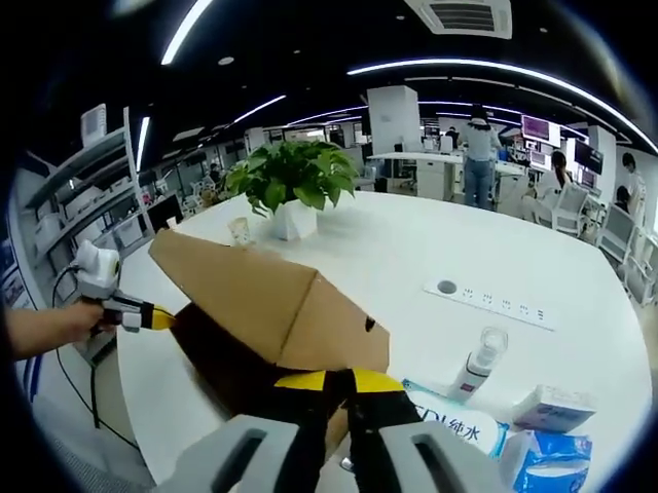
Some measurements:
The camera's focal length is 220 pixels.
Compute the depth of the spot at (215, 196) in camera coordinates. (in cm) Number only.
459.4
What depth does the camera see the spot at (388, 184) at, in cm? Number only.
391.2
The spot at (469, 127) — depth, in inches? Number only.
67.6
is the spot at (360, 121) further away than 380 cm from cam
yep
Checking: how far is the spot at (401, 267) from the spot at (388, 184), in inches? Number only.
152.9
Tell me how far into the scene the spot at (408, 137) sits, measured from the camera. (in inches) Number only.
167.7
